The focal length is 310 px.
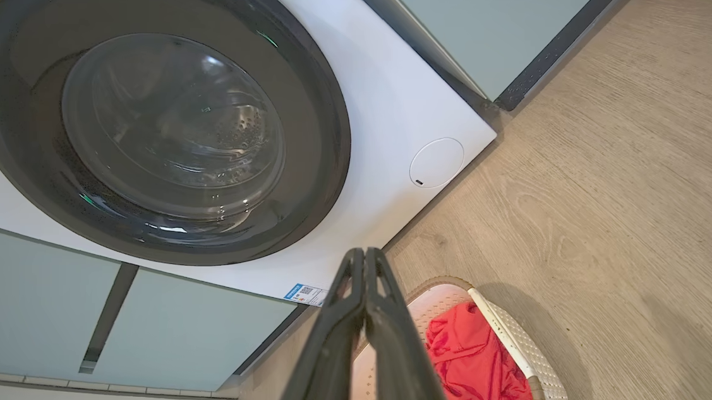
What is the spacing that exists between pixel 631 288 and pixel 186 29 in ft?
2.105

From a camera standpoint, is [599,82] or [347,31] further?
[599,82]

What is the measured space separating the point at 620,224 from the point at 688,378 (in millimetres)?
193

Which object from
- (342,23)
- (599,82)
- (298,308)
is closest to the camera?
(342,23)

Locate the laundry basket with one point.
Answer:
[527,352]

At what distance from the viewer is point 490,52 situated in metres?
0.512

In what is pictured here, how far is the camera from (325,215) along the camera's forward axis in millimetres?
589

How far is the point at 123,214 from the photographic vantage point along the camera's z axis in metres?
0.521

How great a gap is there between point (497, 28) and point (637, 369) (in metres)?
0.508

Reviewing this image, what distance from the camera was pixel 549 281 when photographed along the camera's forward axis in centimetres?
46.0

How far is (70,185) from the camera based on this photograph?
463 mm

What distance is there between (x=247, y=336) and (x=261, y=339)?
0.160 feet

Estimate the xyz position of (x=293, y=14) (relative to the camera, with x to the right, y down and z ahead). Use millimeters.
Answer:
(-81, -240, 404)

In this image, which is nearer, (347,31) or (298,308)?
(347,31)

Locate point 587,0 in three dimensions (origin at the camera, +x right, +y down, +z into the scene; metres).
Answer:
(0.379, -0.329, 0.493)

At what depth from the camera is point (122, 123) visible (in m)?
0.456

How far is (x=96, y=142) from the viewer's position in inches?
18.12

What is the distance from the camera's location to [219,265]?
2.149 feet
